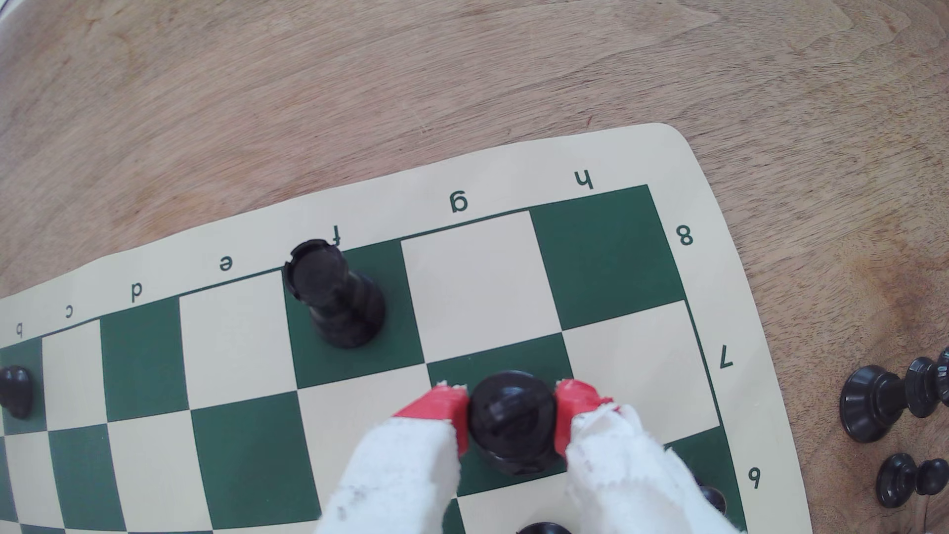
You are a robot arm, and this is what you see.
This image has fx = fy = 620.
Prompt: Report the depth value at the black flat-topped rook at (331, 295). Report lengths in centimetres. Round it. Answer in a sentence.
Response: The black flat-topped rook at (331, 295) lies at roughly 14 cm from the camera.

